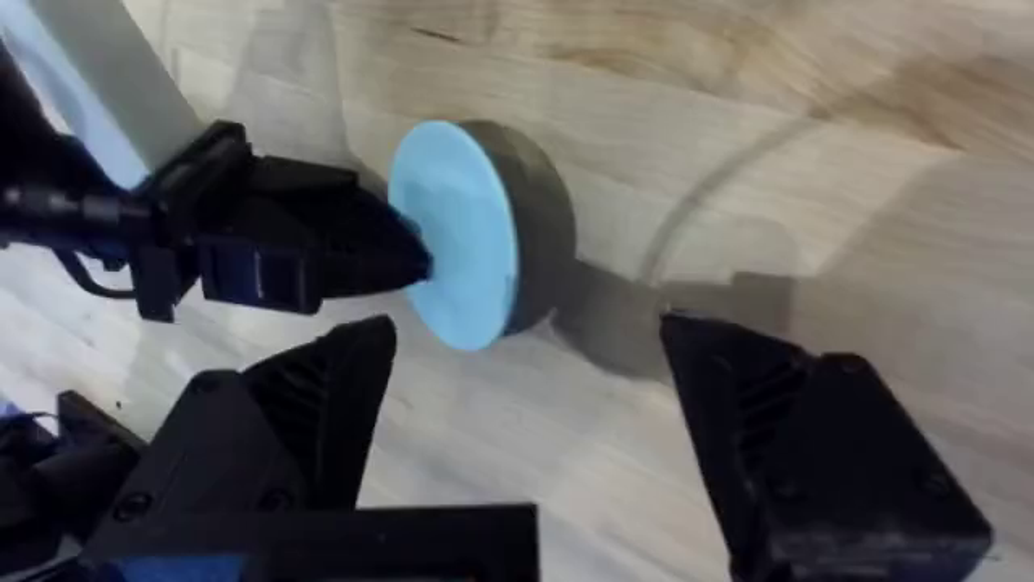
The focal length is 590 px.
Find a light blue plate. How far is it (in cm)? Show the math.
Position in the image: (446, 191)
Opposite edges: (435, 121), (478, 348)
Span in the image = √((478 - 435)² + (348 - 121)²) = 231 px
Real span ≈ 11.1 cm
Distance from the camera = focal length · real span / span in the image = 590 · 11.1 / 231 = 28.4 cm
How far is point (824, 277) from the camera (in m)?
0.242
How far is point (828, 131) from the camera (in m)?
0.233
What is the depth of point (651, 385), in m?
0.286
